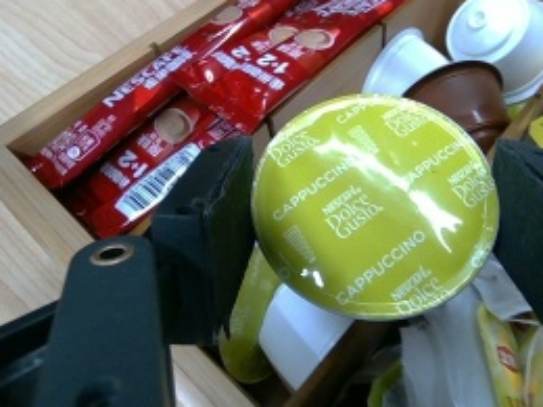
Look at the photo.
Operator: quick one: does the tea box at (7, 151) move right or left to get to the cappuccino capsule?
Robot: Right
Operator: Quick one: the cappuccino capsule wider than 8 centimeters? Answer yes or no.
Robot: No
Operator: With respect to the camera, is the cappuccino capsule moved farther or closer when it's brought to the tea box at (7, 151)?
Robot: Farther
